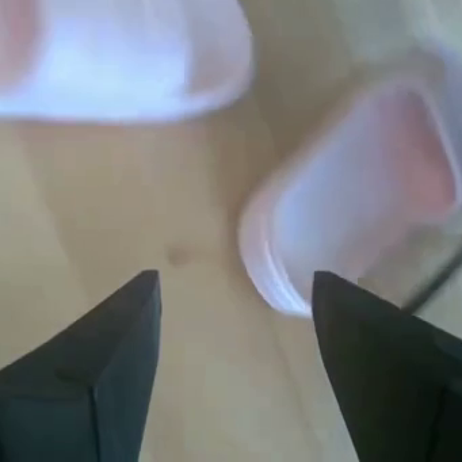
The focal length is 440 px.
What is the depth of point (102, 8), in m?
0.16
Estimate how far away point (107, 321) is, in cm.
7.5
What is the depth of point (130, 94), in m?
0.18
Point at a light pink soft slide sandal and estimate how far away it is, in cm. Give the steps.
Location: (373, 182)
Edge pixels: (322, 126), (402, 237)
Span in the image = √((402 - 322)² + (237 - 126)²) = 137 px
Real span ≈ 9.8 cm
Depth = focal length × real span / span in the image = 440 × 9.8 / 137 = 31.5 cm
